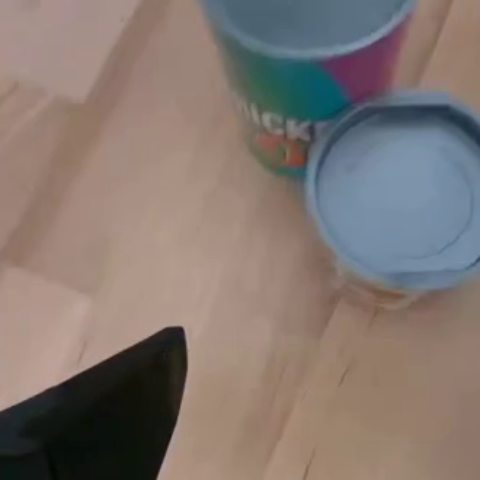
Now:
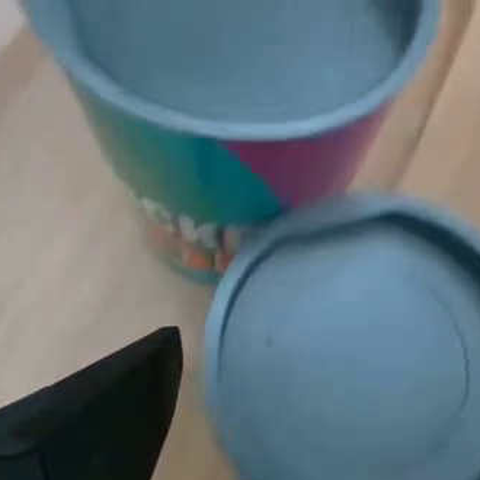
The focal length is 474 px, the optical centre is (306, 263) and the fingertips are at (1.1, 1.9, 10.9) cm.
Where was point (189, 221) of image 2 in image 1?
[293, 123]
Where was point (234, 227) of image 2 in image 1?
[319, 123]
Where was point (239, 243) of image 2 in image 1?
[320, 135]
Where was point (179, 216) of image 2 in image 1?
[286, 120]
